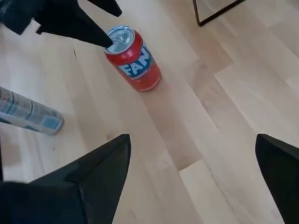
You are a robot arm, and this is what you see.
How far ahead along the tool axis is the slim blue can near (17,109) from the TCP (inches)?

Roughly 8.4 in ahead of the tips.

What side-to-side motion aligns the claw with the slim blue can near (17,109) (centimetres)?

26.9 cm left, more or less.

